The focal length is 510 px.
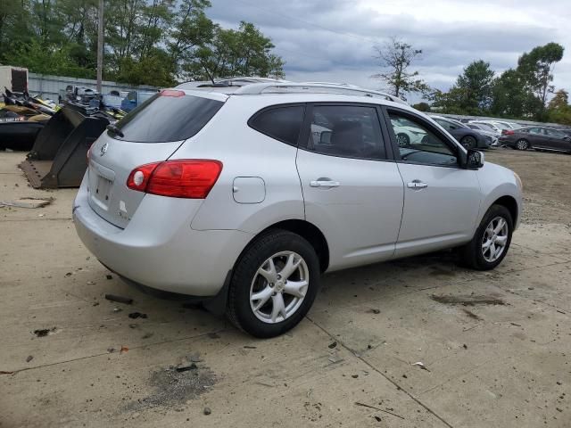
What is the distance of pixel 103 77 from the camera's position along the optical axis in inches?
1729

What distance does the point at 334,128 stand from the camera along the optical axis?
3869 millimetres

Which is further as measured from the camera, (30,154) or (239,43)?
(239,43)

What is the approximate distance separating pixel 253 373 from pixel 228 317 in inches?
17.3

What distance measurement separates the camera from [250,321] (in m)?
3.37

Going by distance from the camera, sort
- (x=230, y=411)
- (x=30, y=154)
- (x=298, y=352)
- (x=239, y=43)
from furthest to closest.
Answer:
(x=239, y=43) > (x=30, y=154) > (x=298, y=352) > (x=230, y=411)

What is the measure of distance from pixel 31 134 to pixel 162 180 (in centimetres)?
985

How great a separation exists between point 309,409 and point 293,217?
123cm

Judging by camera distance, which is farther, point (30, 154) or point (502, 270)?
point (30, 154)

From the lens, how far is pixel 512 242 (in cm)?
681

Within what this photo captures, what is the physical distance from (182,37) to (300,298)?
4641 cm

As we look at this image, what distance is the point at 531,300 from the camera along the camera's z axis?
4660 millimetres

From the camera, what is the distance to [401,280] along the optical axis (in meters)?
4.95

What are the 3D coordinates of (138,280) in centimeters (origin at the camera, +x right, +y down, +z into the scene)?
(-91, 41, 315)

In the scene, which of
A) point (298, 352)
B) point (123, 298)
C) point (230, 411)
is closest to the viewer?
point (230, 411)

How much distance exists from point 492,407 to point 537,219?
21.7 ft

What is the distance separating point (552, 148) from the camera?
27.5m

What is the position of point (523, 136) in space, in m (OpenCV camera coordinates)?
(13.02, -4.22, 27.78)

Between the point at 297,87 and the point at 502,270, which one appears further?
the point at 502,270

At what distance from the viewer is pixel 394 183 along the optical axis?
4090 millimetres

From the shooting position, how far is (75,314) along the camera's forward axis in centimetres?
373

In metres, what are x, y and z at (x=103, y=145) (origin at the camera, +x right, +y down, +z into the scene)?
(-1.36, -0.51, 3.77)

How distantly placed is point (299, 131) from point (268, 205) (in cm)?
67
